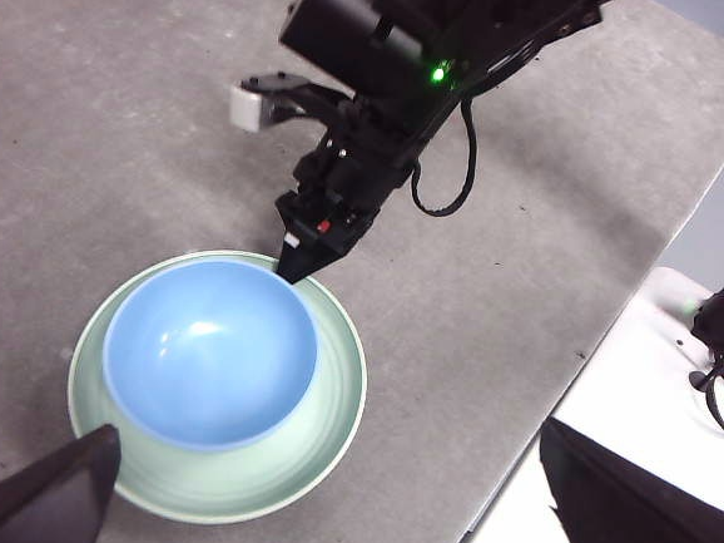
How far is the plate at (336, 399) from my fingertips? about 281 mm
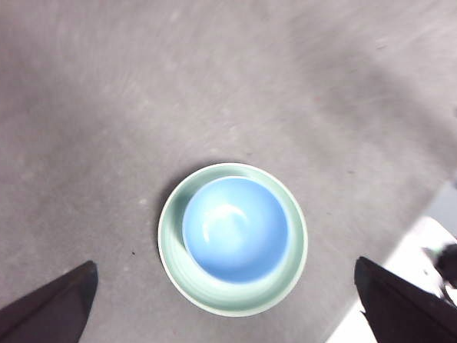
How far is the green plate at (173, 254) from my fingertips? about 339 mm
